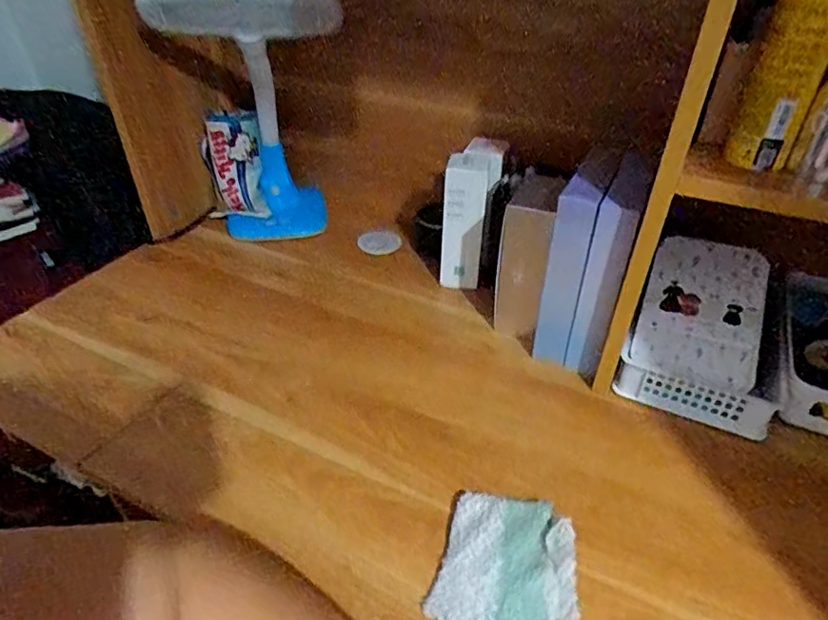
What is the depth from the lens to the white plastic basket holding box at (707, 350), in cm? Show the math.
Edge pixels: (745, 247), (688, 419)
True span across the line of sight: about 18.8 cm
Apparent span = sqrt((745 - 688)^2 + (419 - 247)^2) = 181 px
Focal length: about 550 px
Distance from the camera = focal length * true span / apparent span = 550 * 18.8 / 181 = 57.1 cm
